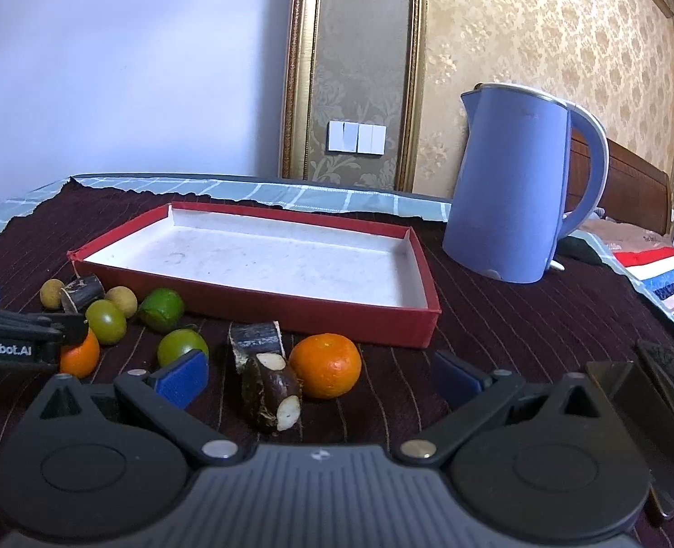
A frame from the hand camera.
> Quick one: depth of the surface at (125, 126)? No need to be exact.
about 869 mm
> the depth at the surface at (471, 17)? No need to be exact.
about 850 mm
> does the surface at (80, 322) exceed 300 mm in distance from the camera
Reply YES or NO.
NO
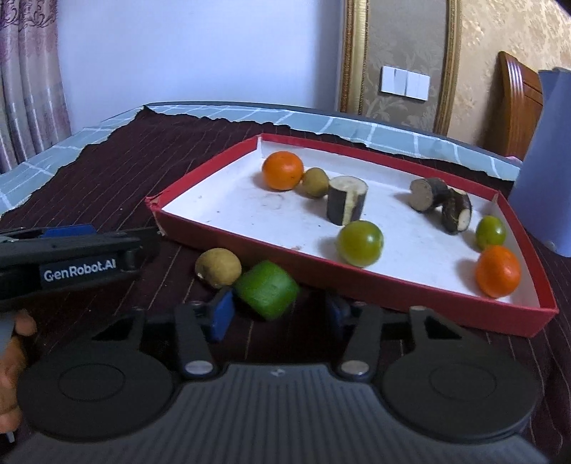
> Quick one: depth of the surface at (412, 92)? No need to be exact.
about 708 mm
> the depth at the surface at (373, 321)? No need to be exact.
about 81 mm
> does the surface at (181, 166) exceed 100 mm in distance from the camera
Reply YES or NO.
YES
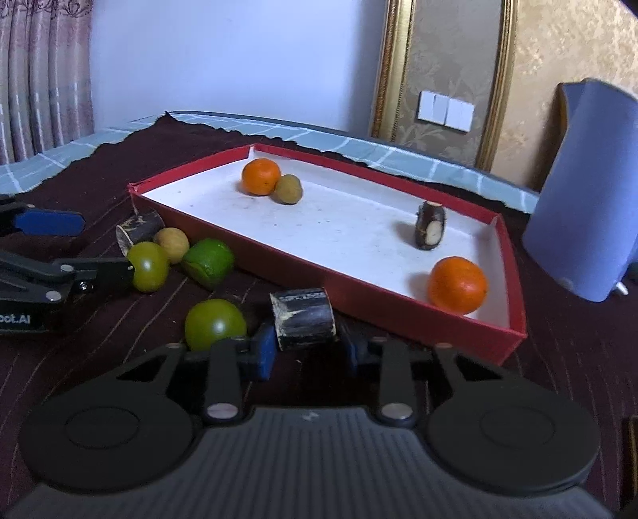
> Quick one: depth of the surface at (481, 78)? No need to be exact.
about 667 mm
> the depth at the surface at (172, 276)? No need to be exact.
about 196 mm
> does the surface at (329, 88) exceed 400 mm in distance from the camera
Reply YES or NO.
YES
